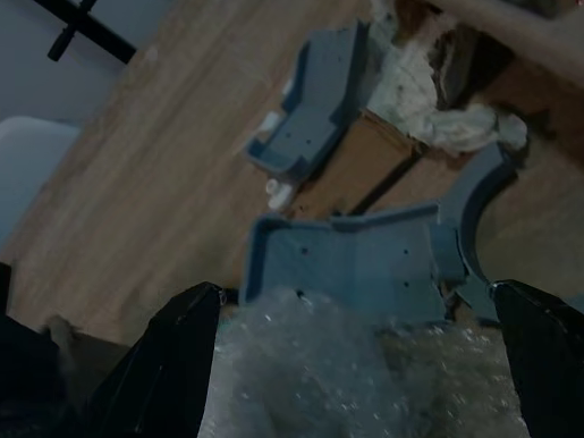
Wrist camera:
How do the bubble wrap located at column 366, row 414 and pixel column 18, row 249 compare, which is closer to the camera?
bubble wrap located at column 366, row 414

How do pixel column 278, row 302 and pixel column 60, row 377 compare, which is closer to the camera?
pixel column 278, row 302

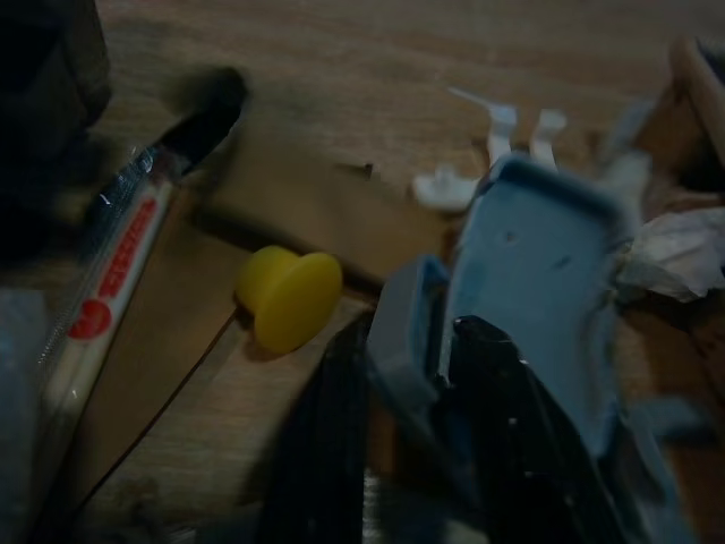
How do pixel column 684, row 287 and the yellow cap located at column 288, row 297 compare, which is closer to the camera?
yellow cap located at column 288, row 297

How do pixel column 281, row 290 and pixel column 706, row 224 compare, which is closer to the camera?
pixel column 281, row 290

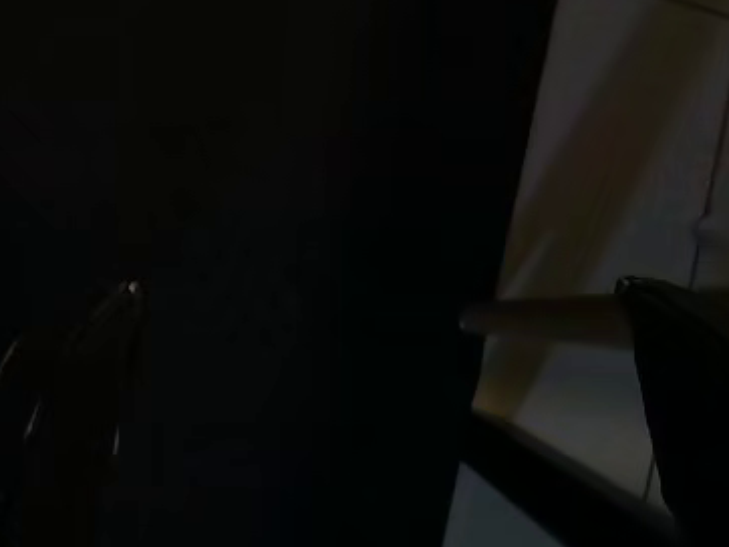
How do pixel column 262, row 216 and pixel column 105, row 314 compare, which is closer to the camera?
pixel column 105, row 314

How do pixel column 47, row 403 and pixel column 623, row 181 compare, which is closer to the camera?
pixel column 47, row 403

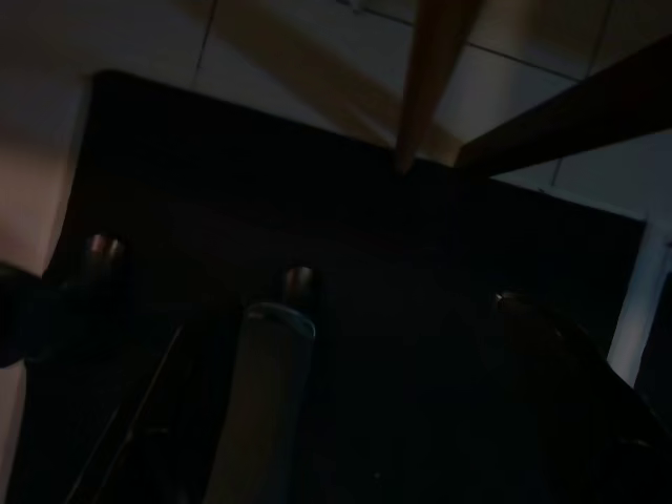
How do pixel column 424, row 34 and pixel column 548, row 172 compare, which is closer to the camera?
pixel column 424, row 34

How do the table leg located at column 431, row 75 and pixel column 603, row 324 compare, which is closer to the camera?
table leg located at column 431, row 75

